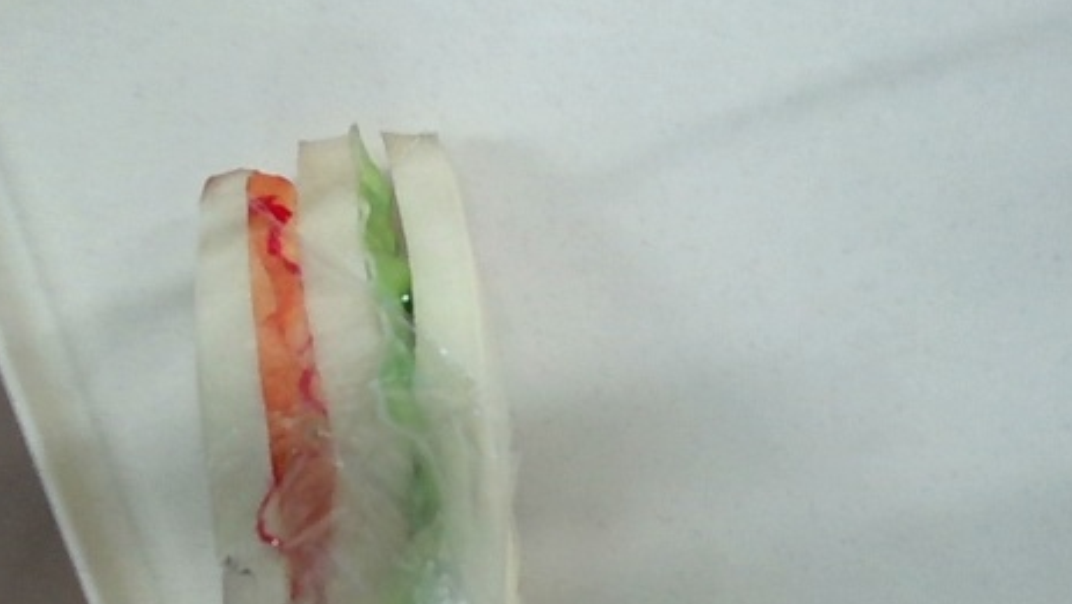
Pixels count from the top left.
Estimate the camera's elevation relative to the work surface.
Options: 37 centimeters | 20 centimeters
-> 20 centimeters
